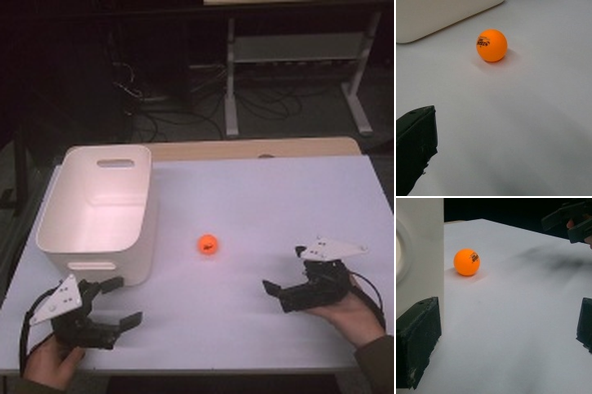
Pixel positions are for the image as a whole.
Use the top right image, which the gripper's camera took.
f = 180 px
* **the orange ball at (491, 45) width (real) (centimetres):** 3.8
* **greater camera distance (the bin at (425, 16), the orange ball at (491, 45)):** bin
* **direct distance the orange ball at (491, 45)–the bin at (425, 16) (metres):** 0.130
